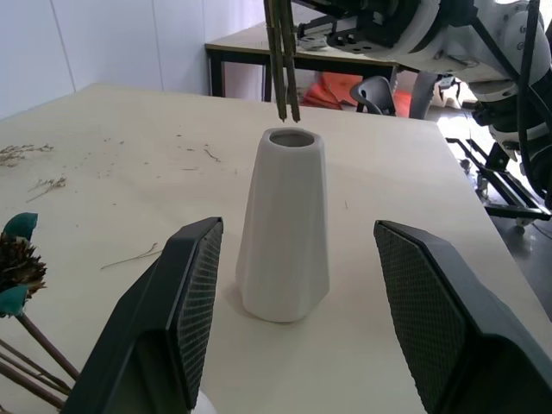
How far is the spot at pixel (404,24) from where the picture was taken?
21.7 centimeters
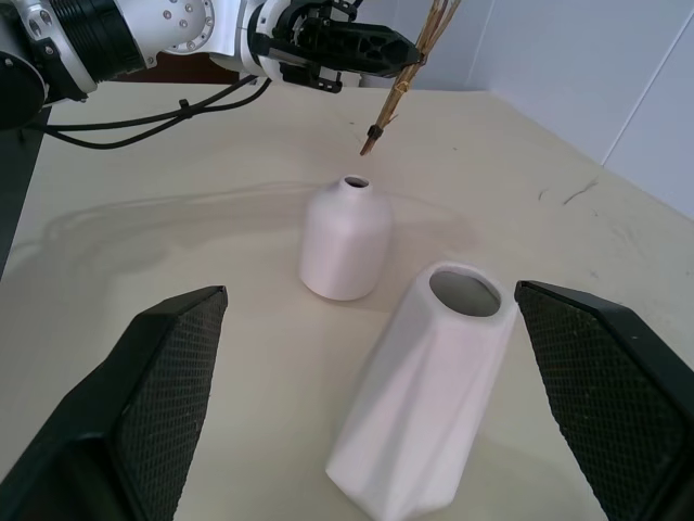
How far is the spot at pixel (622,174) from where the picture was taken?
63.9 centimeters
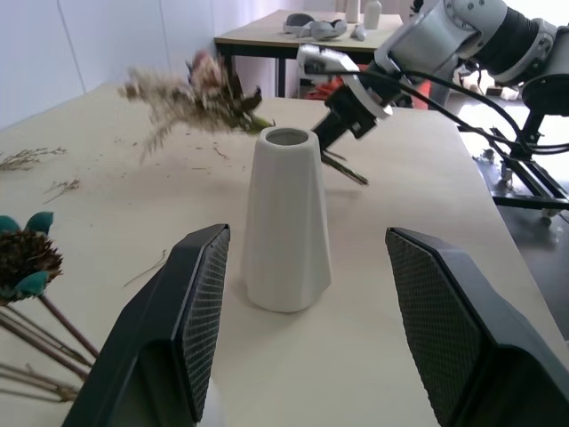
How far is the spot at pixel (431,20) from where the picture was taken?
31.8 centimeters
